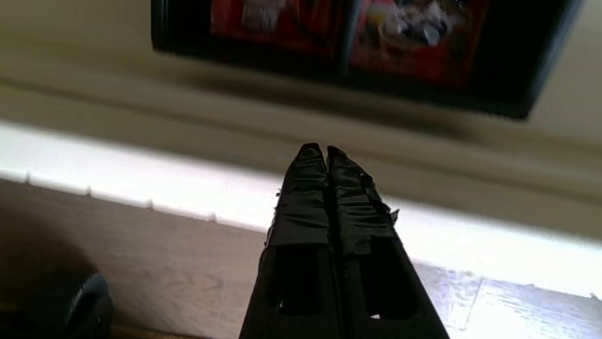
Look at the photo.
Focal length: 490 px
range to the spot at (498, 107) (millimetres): 211
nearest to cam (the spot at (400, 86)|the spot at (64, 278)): spot at (400, 86)
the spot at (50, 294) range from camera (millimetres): 549
